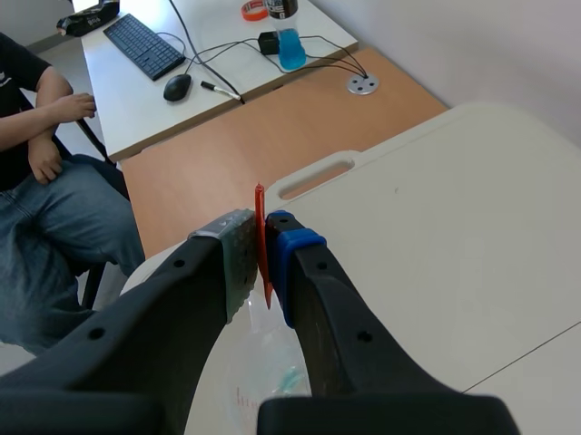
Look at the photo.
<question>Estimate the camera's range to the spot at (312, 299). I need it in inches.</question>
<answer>I'd say 3.3 in.</answer>
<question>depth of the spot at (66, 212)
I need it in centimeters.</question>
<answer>About 99.6 cm.</answer>
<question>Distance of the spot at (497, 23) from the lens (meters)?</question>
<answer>Around 0.563 m.</answer>
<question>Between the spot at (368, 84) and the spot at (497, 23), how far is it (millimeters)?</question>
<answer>Around 327 mm, point to point.</answer>
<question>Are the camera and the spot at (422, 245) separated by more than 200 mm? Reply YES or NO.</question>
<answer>YES.</answer>
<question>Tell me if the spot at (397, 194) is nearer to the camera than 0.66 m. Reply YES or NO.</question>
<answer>YES.</answer>
